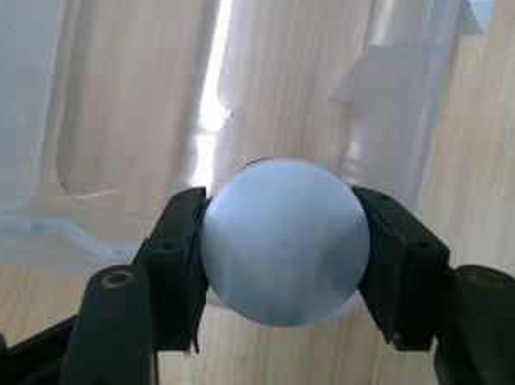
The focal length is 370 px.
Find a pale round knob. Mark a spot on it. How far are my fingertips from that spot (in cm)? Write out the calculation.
Where the fingertips would meet: pixel (273, 217), depth: about 11.2 cm
Pale round knob: pixel (286, 228), depth: about 8.5 cm
Forward = object depth - fingertip depth = 8.5 - 11.2 = -2.7 cm
Right of the fingertips: about 0.0 cm
Down from the fingertips: about 0.1 cm
Distance = sqrt(forward^2 + right^2 + down^2) = sqrt((-2.7)^2 + 0.0^2 + 0.1^2) = 2.7 cm
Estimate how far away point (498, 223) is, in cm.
21.4
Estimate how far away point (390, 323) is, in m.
0.077
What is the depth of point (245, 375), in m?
0.229
